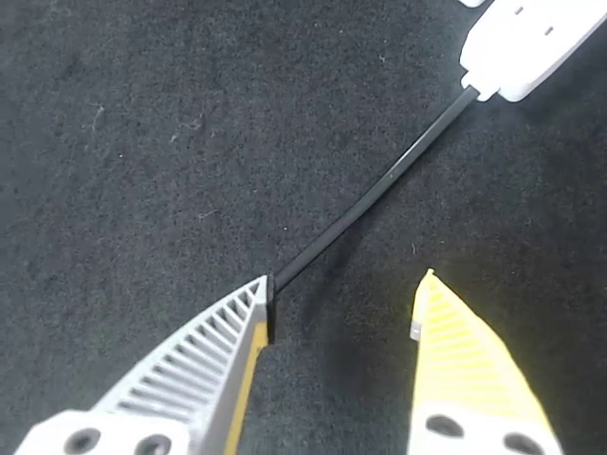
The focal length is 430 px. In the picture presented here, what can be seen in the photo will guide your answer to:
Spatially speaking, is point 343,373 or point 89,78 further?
point 89,78

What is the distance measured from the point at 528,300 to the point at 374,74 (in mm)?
97

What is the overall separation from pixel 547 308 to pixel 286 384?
90 mm

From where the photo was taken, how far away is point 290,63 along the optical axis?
0.172m

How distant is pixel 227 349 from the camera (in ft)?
0.320

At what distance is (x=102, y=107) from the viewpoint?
181 mm

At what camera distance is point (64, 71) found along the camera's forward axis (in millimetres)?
187

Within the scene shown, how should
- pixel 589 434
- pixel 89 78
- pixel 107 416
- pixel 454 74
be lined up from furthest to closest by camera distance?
pixel 89 78 > pixel 454 74 > pixel 589 434 > pixel 107 416

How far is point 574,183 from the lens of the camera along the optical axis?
0.482 feet

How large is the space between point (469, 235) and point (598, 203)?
1.71 inches

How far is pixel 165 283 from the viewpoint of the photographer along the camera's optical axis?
0.531ft

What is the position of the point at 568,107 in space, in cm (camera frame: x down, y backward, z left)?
(-4.0, -15.2, -9.7)

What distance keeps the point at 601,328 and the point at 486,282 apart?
0.037m

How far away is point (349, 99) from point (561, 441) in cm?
13.4

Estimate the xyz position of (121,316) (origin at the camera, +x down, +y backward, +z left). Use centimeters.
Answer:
(3.5, -16.2, 6.4)

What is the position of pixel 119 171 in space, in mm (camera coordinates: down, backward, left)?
(-21, -174, 70)

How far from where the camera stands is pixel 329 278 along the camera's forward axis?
0.153 m

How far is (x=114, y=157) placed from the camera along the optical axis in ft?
0.576

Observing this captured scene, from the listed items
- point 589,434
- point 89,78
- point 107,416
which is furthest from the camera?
point 89,78

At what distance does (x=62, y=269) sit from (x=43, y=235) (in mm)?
17

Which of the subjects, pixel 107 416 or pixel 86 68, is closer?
pixel 107 416

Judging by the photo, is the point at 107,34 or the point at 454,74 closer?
the point at 454,74

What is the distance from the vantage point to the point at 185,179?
0.169 m
